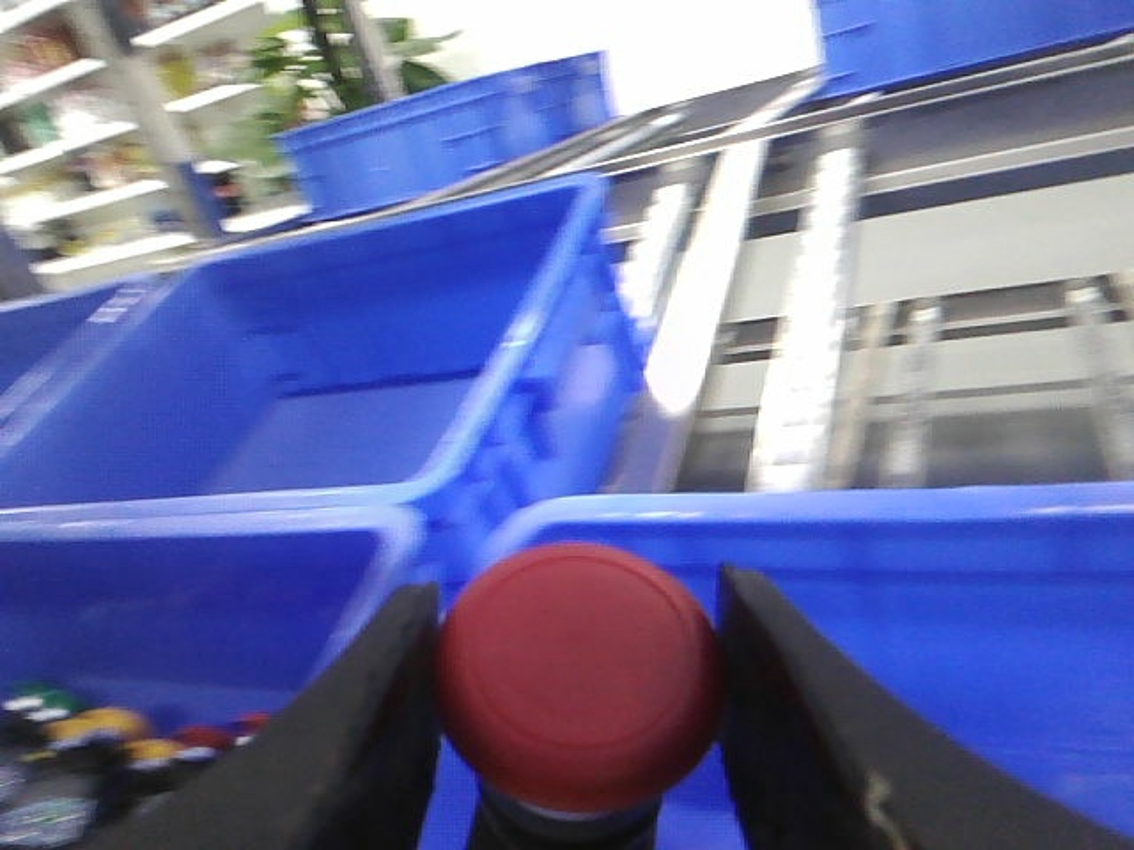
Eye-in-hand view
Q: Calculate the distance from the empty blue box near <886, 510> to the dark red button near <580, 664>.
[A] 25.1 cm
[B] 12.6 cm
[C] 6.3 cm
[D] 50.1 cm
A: A
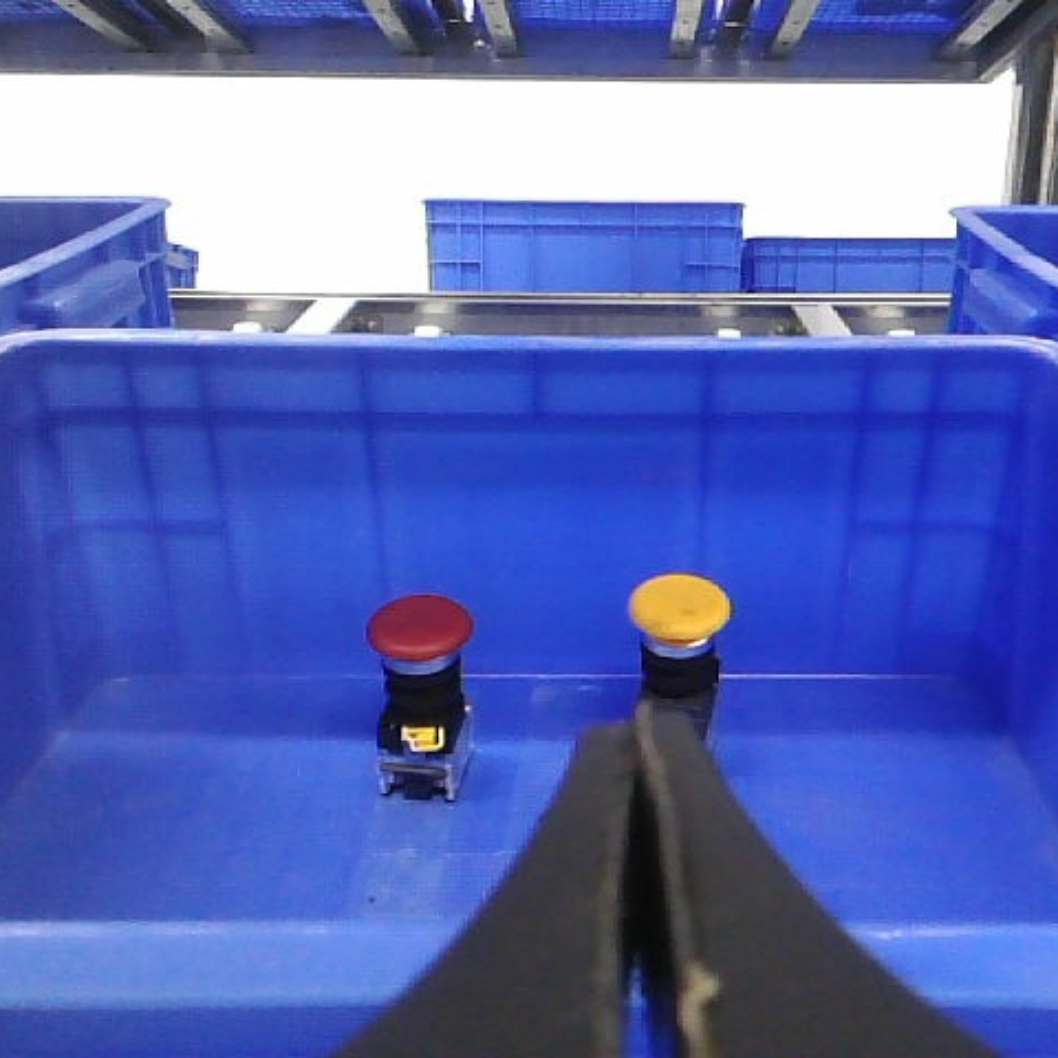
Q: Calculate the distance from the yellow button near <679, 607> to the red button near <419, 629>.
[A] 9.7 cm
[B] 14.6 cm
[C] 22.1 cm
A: A
